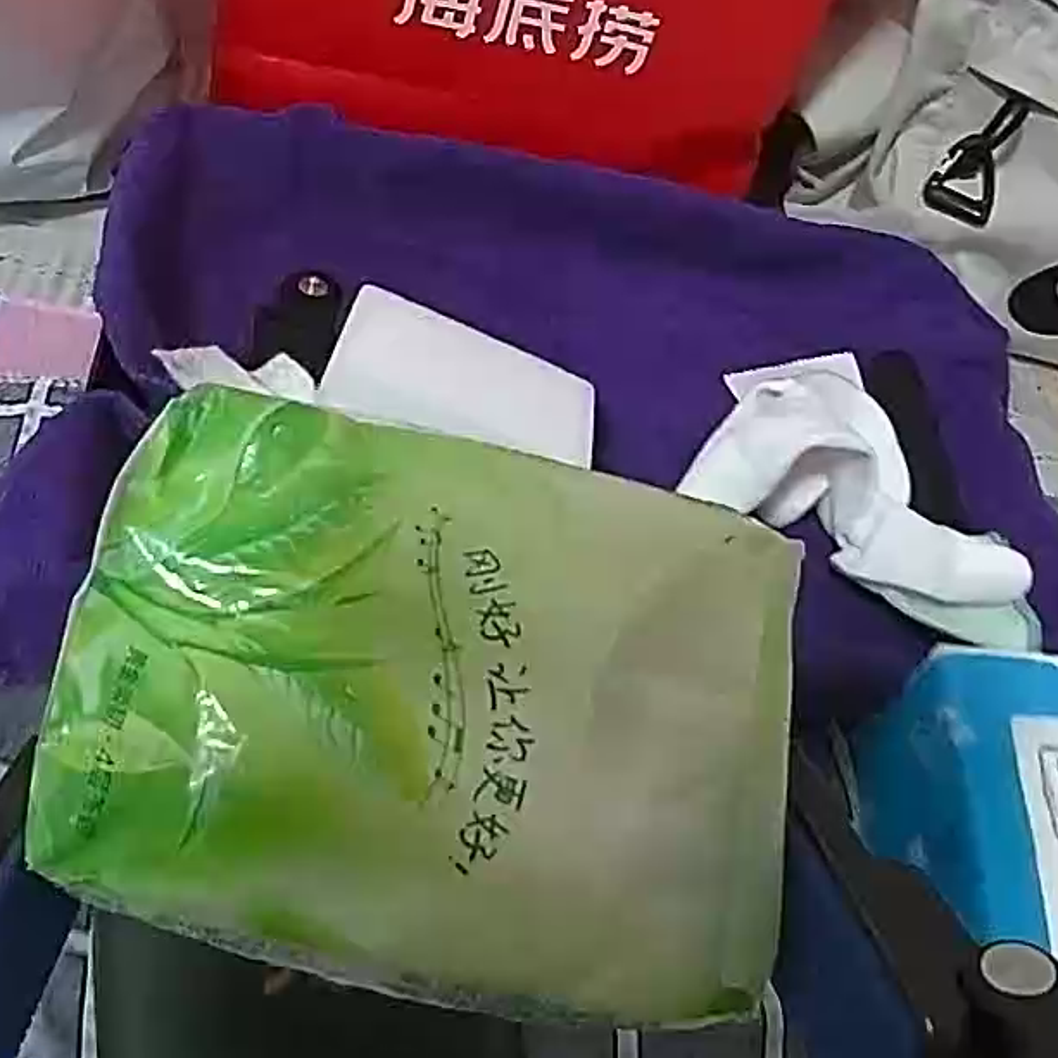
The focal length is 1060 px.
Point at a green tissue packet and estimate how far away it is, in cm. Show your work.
Position in the image: (442, 718)
Edges: (373, 985), (499, 449)
Size in the image = sqrt((499 - 373)^2 + (985 - 449)^2) = 551 px
Real size ≈ 5.4 cm
Depth = focal length * real size / size in the image = 1060 * 5.4 / 551 = 10.4 cm
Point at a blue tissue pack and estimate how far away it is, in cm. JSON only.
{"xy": [1017, 774], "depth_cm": 24.0}
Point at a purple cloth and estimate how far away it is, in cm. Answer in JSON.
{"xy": [644, 283], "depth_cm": 41.4}
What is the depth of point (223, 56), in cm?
38.3
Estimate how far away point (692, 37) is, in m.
0.364
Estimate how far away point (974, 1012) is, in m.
0.067
